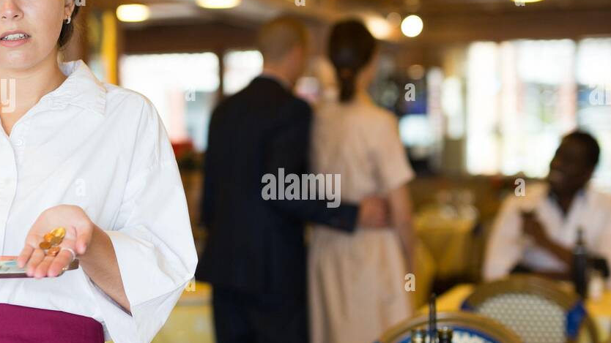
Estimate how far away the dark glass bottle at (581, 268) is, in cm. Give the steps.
Opposite edges: (581, 228), (581, 299)
True span ≈ 27.1 cm
Span in pixels = 299 − 228 = 71 px
Focal length ≈ 1090 px
Distance from the camera = focal length × true span / span in pixels = 1090 × 27.1 / 71 = 416.0 cm
